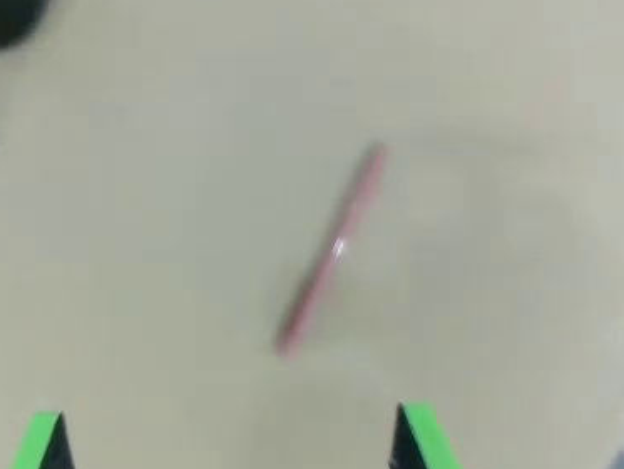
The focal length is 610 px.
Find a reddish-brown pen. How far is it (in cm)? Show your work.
Location: (362, 190)
Opposite edges: (282, 354), (382, 146)
Size in pixels = √((382 − 282)² + (354 − 146)²) = 231 px
True size ≈ 14.1 cm
Distance = focal length × true size ÷ size in pixels = 610 × 14.1 ÷ 231 = 37.2 cm
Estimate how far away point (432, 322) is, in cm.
36.0
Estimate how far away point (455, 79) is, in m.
0.332
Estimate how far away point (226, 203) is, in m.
0.365
